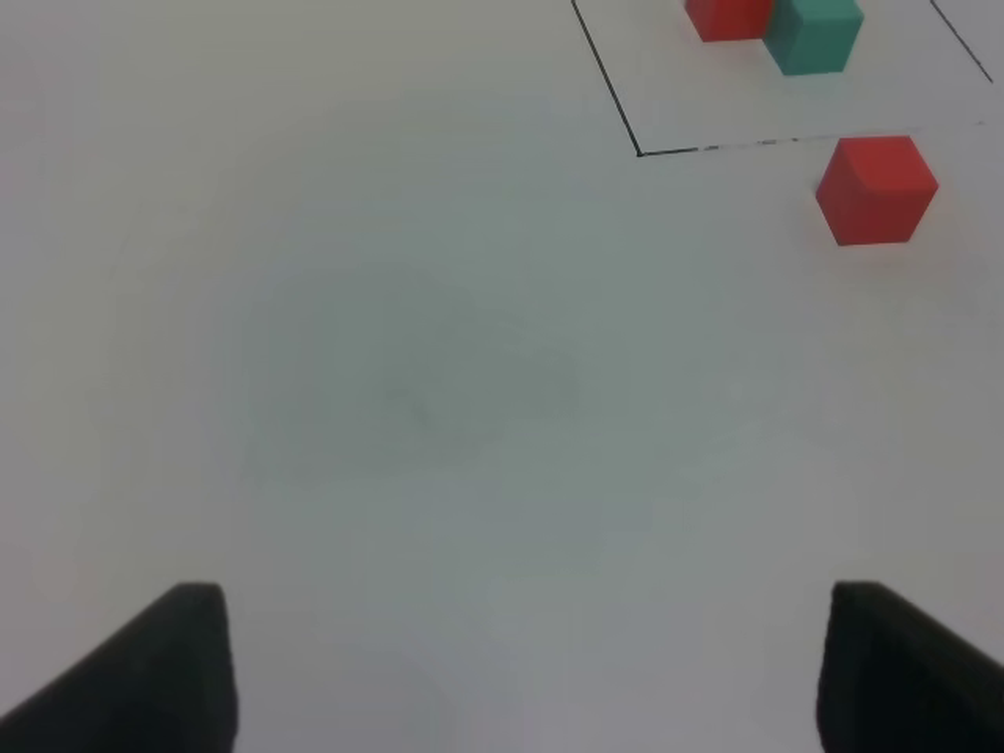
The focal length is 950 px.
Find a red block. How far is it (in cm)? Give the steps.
Position in the image: (876, 192)
Endpoints: (817, 193), (936, 187)
Apparent size = √((936 − 817)² + (193 − 187)²) = 119 px
Physical size ≈ 5.8 cm
Distance = focal length × physical size ÷ apparent size = 950 × 5.8 ÷ 119 = 46.3 cm
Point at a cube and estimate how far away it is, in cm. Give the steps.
Position in the image: (810, 38)
Endpoints: (764, 37), (855, 37)
Apparent size = 855 − 764 = 91 px
Physical size ≈ 5.6 cm
Distance = focal length × physical size ÷ apparent size = 950 × 5.6 ÷ 91 = 58.5 cm
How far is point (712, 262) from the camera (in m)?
0.490
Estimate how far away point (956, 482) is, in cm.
41.6
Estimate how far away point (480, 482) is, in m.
0.408
